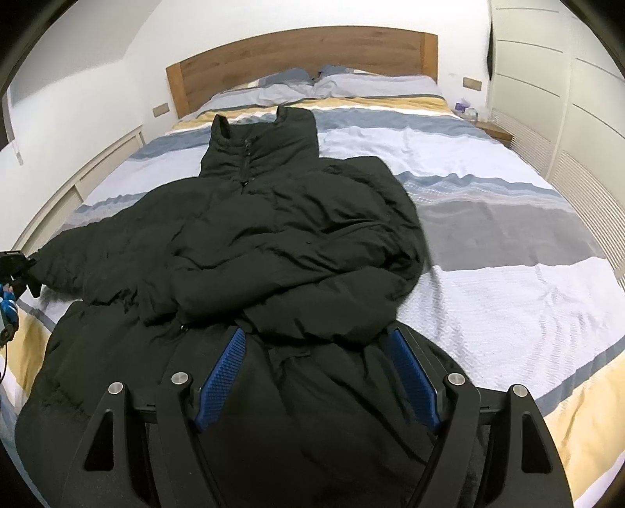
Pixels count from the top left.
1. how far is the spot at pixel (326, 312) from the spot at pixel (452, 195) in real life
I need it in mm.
around 347 millimetres
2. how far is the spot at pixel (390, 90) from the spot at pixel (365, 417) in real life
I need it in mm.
around 1374 millimetres
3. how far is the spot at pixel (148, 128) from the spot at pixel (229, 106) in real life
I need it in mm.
around 1034 millimetres
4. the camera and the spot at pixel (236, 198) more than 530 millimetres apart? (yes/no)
no
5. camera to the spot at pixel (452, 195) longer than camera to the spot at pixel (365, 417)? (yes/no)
yes
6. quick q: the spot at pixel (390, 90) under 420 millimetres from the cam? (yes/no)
no
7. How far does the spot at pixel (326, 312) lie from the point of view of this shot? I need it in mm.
around 171 millimetres
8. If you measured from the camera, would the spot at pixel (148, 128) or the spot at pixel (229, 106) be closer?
the spot at pixel (229, 106)
